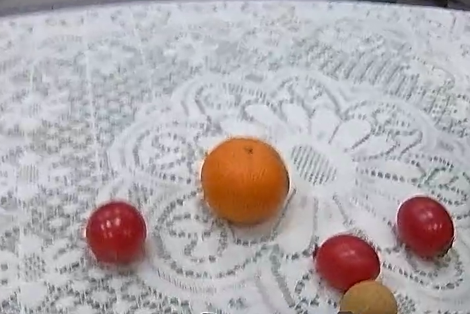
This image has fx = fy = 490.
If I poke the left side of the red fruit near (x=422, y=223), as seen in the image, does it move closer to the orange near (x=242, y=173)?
No

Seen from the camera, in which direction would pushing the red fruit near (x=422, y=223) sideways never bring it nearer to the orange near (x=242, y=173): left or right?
Right

